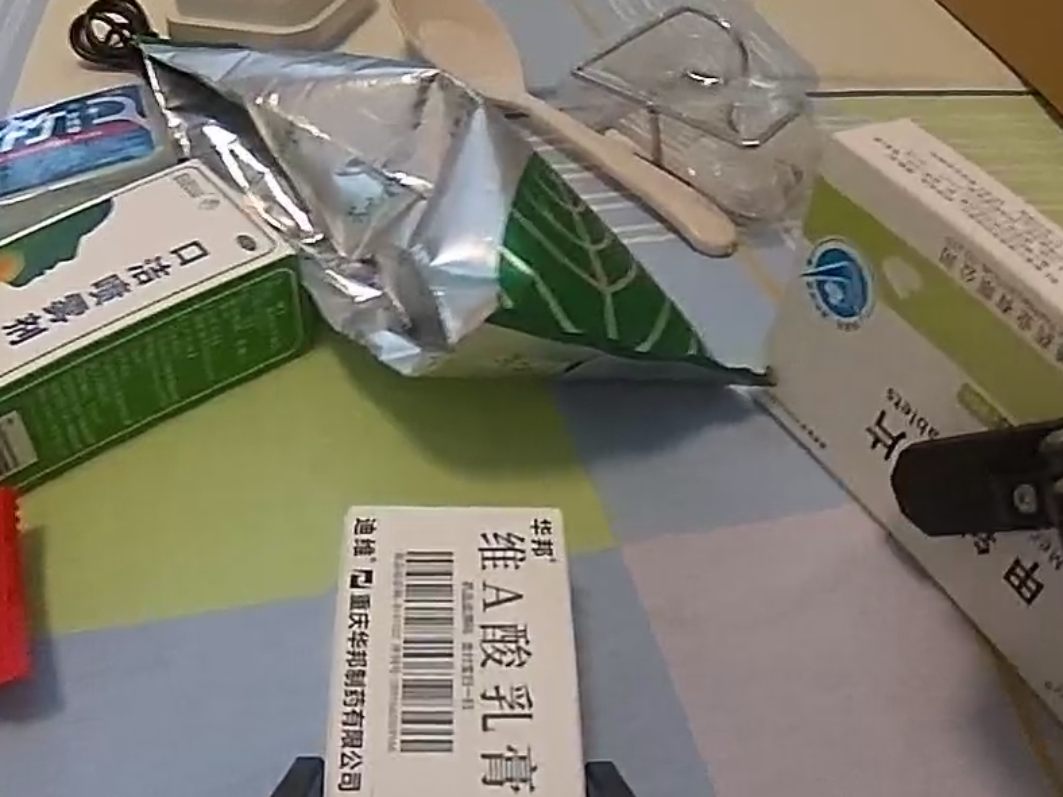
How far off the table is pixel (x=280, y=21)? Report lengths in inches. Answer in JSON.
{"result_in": 0.6}
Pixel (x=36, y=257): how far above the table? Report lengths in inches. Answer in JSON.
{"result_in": 1.1}
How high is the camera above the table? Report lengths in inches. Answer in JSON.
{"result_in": 6.7}
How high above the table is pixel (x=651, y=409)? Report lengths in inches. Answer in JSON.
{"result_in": 0.0}
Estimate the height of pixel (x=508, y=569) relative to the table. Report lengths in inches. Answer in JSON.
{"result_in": 1.2}
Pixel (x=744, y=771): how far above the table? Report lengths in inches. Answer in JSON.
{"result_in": 0.0}
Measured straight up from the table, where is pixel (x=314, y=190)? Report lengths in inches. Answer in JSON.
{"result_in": 1.1}
